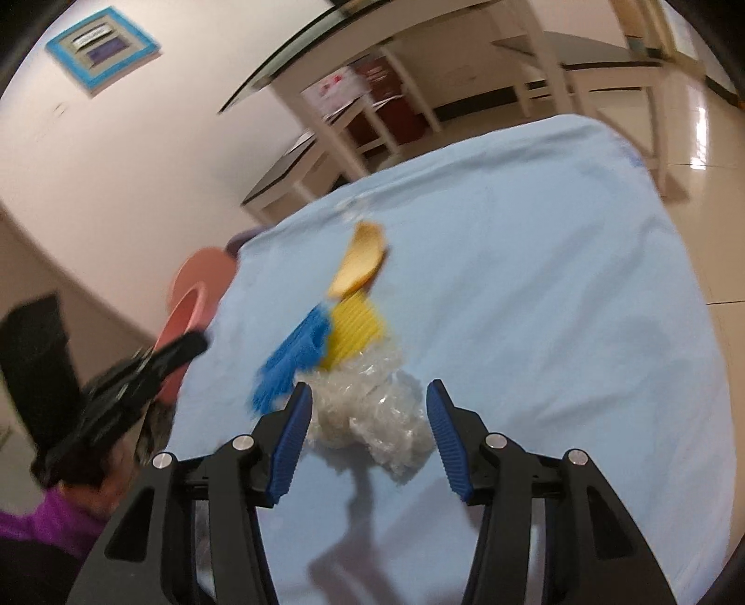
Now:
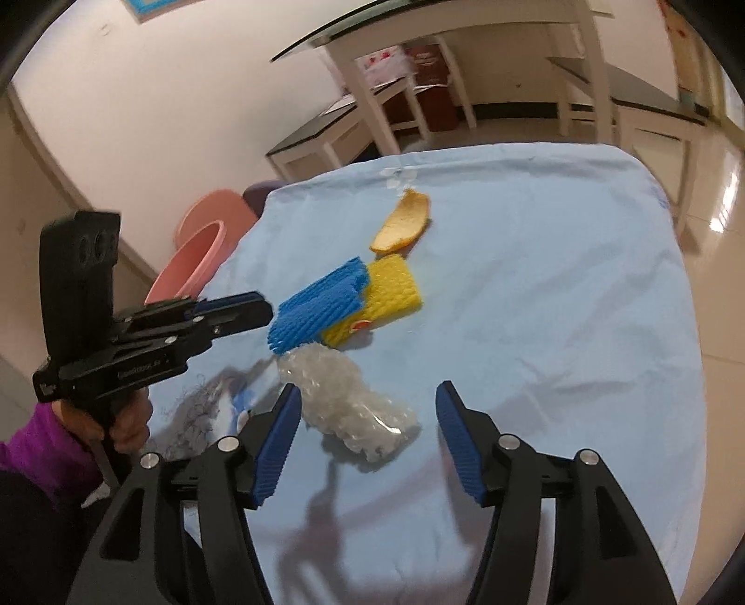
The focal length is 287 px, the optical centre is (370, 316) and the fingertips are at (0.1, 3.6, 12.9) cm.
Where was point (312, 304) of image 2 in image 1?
[281, 364]
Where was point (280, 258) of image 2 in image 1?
[256, 315]
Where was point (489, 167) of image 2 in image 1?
[442, 174]
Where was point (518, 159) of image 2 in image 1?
[470, 158]
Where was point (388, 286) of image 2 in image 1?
[350, 332]
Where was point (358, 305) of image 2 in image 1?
[321, 357]
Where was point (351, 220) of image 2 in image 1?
[313, 265]
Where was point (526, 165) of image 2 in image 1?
[479, 161]
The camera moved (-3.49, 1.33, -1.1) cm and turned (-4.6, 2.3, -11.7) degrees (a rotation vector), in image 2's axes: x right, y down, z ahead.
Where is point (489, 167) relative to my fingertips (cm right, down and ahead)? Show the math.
In image 1: (442, 174)
Lens distortion: too large to triangulate
Depth ≈ 24.2 cm
Right of the camera ≈ 12.0 cm
Down from the camera ≈ -14.9 cm
From the fingertips = (right, down, depth) - fingertips = (12.0, -14.9, 24.2) - (0.1, 3.6, 12.9) = (11.9, -18.5, 11.3) cm
Between the fingers? no
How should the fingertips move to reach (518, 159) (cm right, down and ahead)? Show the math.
In image 1: (470, 158)
Lens distortion: too large to triangulate
Depth ≈ 22.7 cm
Right of the camera ≈ 14.7 cm
Down from the camera ≈ -15.6 cm
From the fingertips = (right, down, depth) - fingertips = (14.7, -15.6, 22.7) - (0.1, 3.6, 12.9) = (14.6, -19.2, 9.8) cm
Between the fingers? no
